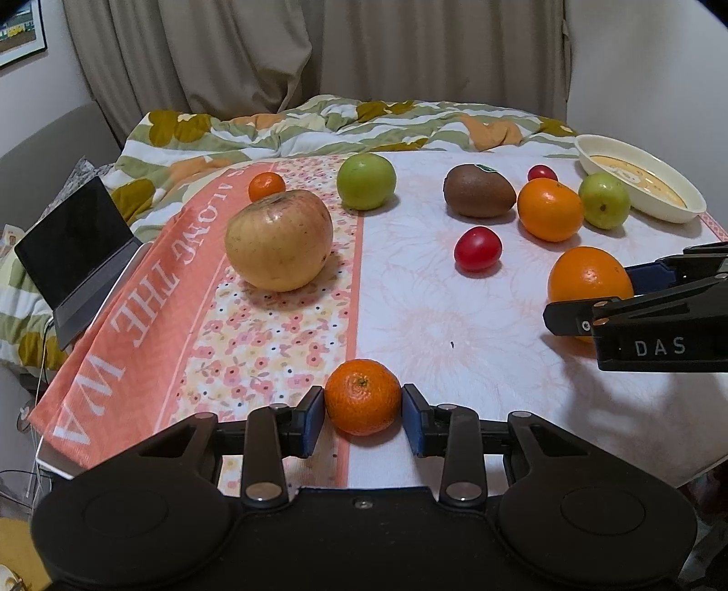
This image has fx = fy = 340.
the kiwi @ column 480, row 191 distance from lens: 25 centimeters
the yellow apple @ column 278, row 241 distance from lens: 19 centimeters
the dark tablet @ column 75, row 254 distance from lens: 59 centimeters
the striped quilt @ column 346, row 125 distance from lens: 100 centimeters
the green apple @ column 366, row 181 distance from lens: 27 centimeters
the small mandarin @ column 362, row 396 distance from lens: 14 centimeters
